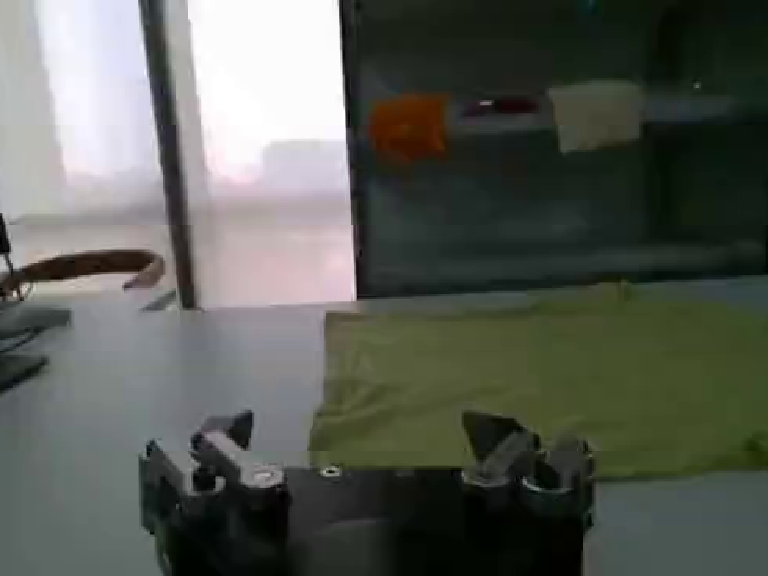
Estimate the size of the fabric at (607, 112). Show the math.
Actual size ~ 20.5 cm
Edge pixels: (556, 121), (643, 107)
Size in pixels = sqrt((643 - 556)**2 + (121 - 107)**2) = 88 px
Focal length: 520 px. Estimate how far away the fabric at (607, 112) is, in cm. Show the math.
Distance = focal length * actual size / size in pixels = 520 * 20.5 / 88 = 121.1 cm
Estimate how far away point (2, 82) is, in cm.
192.1
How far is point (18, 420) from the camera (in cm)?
47.4
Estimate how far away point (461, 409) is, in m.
0.426
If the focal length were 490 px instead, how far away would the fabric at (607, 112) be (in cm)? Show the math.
Distance = focal length * actual size / size in pixels = 490 * 20.5 / 88 = 114.1 cm
